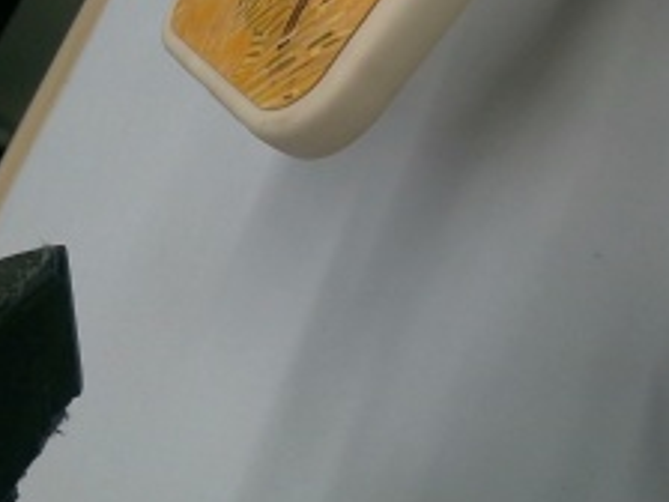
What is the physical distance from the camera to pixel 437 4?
100 millimetres

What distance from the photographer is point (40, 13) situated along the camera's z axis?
141.4cm

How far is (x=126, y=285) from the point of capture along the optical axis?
10.41 inches

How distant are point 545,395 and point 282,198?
0.114 metres

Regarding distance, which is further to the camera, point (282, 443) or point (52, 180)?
point (52, 180)

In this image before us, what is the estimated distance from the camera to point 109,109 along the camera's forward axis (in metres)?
0.332

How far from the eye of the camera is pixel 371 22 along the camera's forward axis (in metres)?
0.100

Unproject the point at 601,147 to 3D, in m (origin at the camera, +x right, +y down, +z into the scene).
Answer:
(0.067, -0.026, 0.161)

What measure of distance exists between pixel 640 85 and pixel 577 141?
0.79 inches

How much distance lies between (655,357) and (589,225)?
0.113ft

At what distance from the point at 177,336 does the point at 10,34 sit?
1.409 metres

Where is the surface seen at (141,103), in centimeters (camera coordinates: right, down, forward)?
(-9.4, -7.2, 31.3)

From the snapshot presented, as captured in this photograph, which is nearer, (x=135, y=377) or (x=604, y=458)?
(x=604, y=458)

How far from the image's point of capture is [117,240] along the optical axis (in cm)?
28.1

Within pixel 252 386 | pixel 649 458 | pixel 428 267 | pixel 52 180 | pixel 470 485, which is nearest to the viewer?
pixel 649 458

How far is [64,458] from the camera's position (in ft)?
0.814

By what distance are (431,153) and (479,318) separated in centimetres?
5.4

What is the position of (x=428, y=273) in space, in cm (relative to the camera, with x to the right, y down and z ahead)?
(2.6, 0.6, 17.8)

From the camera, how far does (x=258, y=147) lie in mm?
244

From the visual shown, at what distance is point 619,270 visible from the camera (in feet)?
0.485

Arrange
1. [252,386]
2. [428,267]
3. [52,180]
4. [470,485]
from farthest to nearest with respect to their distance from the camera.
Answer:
[52,180] → [252,386] → [428,267] → [470,485]

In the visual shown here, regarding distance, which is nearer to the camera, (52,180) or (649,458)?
(649,458)

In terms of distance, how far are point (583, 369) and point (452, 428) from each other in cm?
3.5
